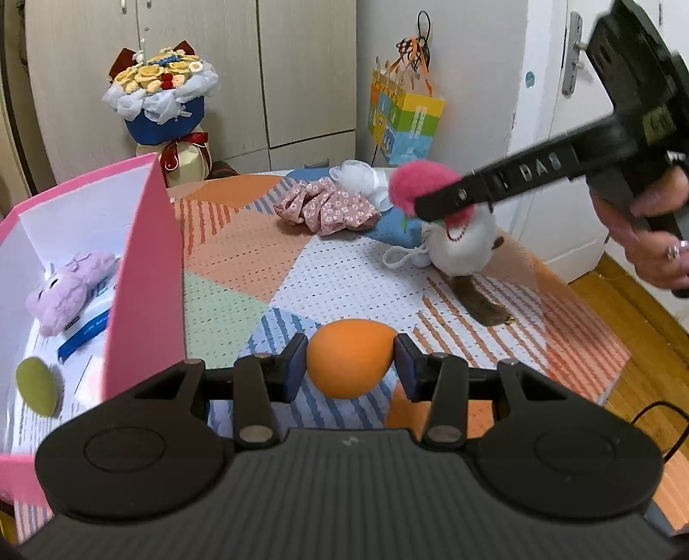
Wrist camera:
[INFO] depth to the open pink box located at (146, 276): 17.2 cm
[INFO] the white plush cat located at (463, 250) camera distance: 26.8 cm
[INFO] camera proximity the floral scrunchie located at (327, 207) vs the colourful gift bag located at (405, 119): the floral scrunchie
[INFO] the surface at (229, 74) to the orange egg-shaped sponge located at (349, 365) depth separation: 64.0 cm
[INFO] closer one (the surface at (455, 12), the surface at (365, 536)): the surface at (365, 536)
[INFO] the surface at (229, 74) to the white plush cat located at (463, 250) straight line: 86.0 cm
[INFO] camera depth of the surface at (519, 91): 51.2 cm
